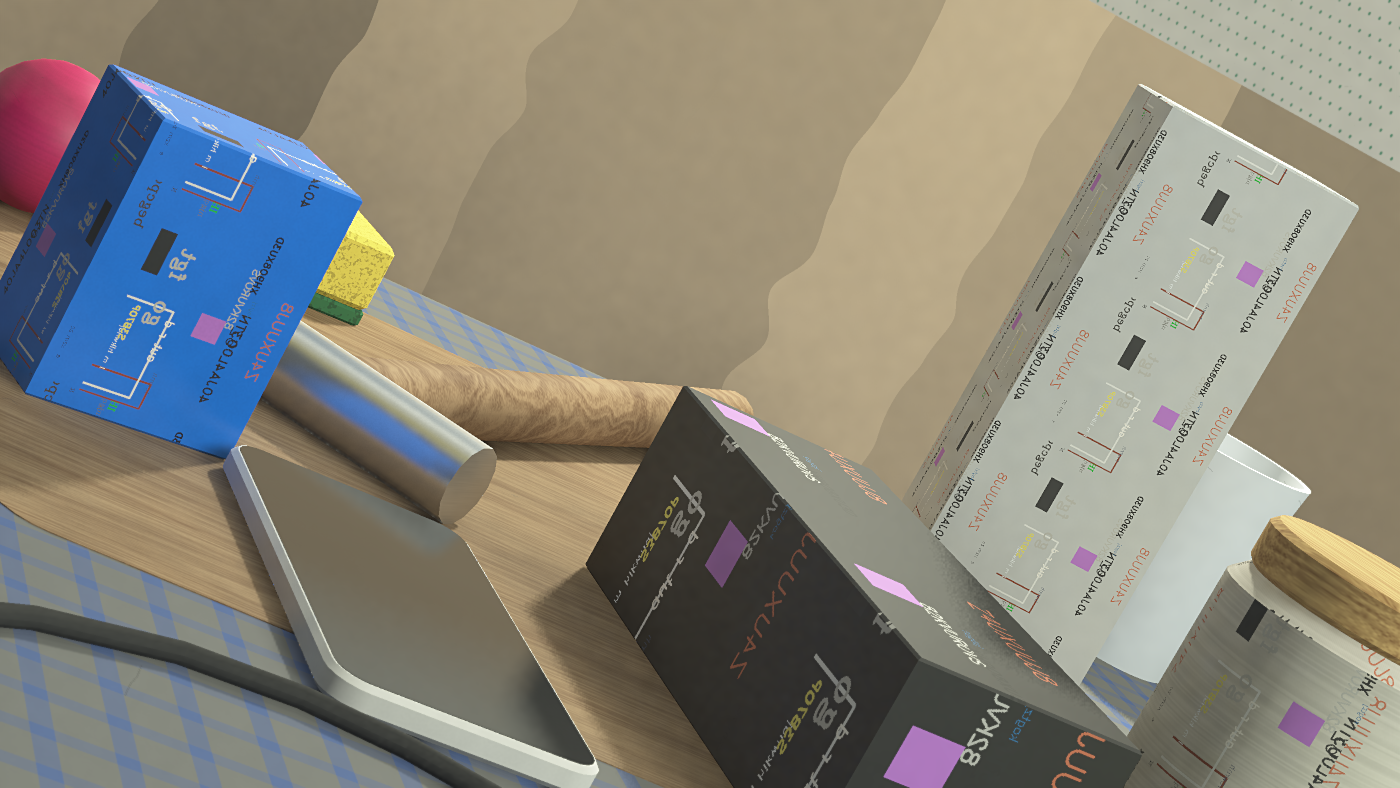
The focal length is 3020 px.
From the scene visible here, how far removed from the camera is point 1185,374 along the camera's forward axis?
1.004 metres

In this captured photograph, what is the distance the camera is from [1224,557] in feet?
3.992

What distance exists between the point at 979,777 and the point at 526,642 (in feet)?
0.458

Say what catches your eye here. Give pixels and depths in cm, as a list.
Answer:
- phone [404, 622]: 76.5 cm

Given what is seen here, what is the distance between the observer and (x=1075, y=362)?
1.002 meters

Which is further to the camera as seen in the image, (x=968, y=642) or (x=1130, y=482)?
(x=1130, y=482)

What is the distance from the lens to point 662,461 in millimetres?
924

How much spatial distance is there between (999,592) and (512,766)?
329 mm

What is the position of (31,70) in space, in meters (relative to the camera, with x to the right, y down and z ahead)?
(-0.217, -0.105, 0.979)

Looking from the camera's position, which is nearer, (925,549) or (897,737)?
(897,737)

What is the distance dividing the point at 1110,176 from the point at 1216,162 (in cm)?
4.5

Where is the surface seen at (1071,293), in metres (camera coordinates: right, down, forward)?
(0.123, -0.033, 0.998)

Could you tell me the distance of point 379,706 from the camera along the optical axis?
70.8 cm

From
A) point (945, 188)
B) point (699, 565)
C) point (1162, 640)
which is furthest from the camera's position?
point (945, 188)

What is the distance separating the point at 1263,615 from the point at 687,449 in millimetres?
185

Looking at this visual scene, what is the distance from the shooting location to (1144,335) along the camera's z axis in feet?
3.284

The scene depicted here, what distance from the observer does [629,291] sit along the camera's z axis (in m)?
1.490

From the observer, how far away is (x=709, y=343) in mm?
1512
